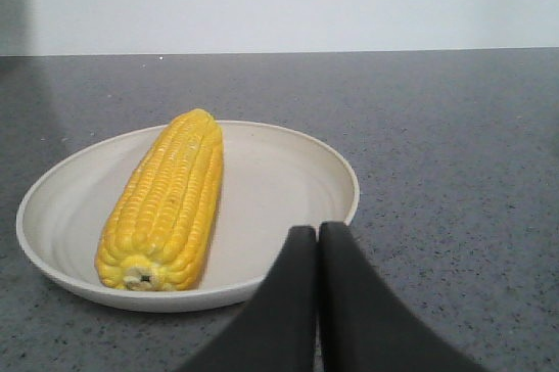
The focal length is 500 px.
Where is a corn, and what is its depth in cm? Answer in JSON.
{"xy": [153, 246], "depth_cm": 22.7}
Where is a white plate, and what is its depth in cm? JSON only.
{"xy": [284, 180], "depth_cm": 36.2}
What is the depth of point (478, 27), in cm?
72.7
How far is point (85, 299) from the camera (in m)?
0.258
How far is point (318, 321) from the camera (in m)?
0.098
